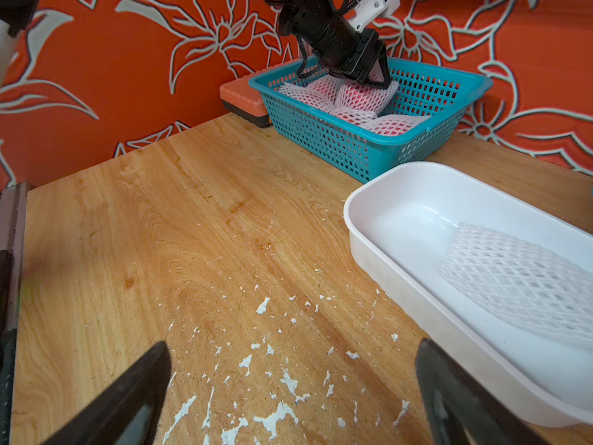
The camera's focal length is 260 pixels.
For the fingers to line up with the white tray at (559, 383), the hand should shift 22 cm right.
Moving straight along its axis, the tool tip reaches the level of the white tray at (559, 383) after 7 cm.
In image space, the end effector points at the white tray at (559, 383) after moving down.
